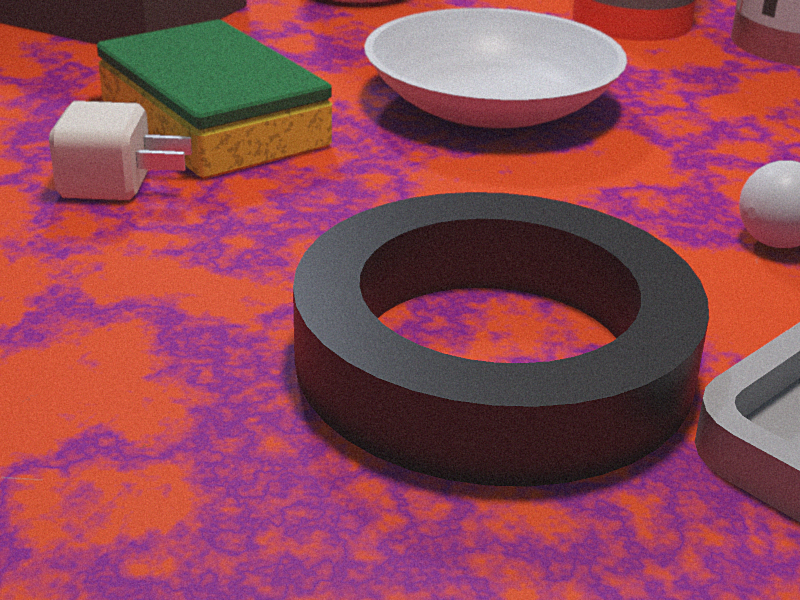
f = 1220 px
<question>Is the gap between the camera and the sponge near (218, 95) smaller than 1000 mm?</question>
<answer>yep</answer>
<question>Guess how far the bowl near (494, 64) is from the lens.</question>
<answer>525 mm</answer>
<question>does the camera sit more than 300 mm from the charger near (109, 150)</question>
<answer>yep</answer>
